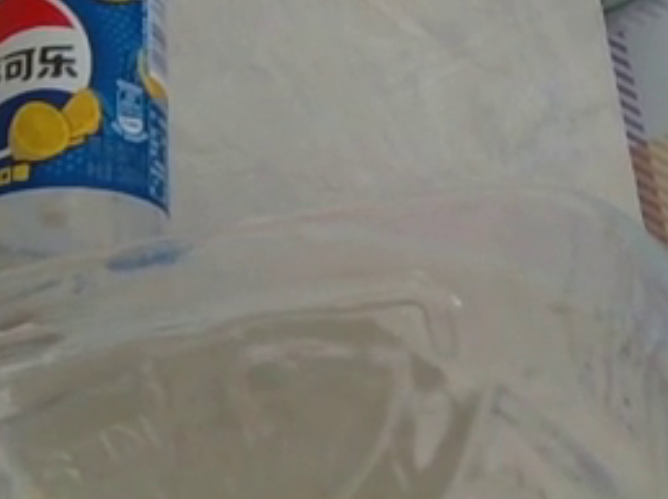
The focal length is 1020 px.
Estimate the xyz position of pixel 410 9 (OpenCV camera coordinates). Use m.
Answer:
(0.039, -0.124, 0.534)

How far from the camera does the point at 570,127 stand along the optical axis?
0.638m

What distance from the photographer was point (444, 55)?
21.55 inches

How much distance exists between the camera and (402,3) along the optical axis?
52.9cm

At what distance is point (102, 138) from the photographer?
0.283 metres

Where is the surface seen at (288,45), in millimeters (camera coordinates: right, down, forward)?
(-20, -89, 451)

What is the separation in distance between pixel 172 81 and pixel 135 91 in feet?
0.326

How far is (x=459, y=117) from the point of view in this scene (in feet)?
1.782

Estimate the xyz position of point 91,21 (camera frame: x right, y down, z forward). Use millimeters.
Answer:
(-69, -65, 292)

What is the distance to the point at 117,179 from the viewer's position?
0.283 meters

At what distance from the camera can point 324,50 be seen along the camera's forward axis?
470 mm

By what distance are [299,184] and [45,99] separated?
16.3 centimetres

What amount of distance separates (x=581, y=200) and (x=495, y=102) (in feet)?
0.281

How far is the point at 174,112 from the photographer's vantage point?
389 mm

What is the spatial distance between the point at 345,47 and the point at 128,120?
210mm

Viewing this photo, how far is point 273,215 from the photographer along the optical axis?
1.357 feet
